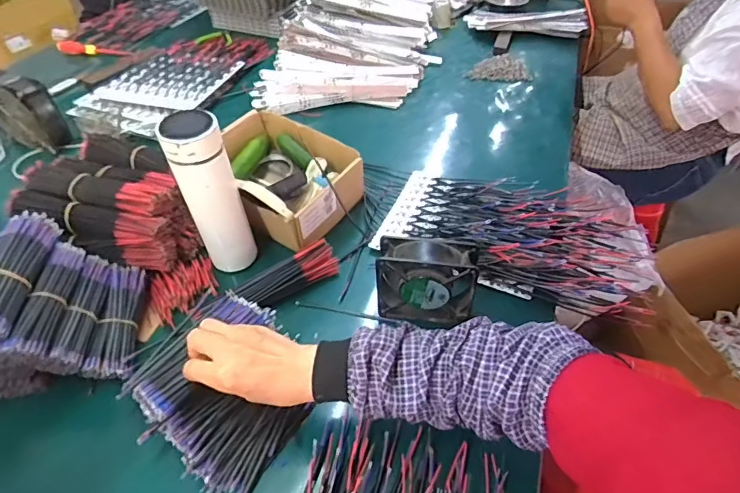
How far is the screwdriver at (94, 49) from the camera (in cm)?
107.5
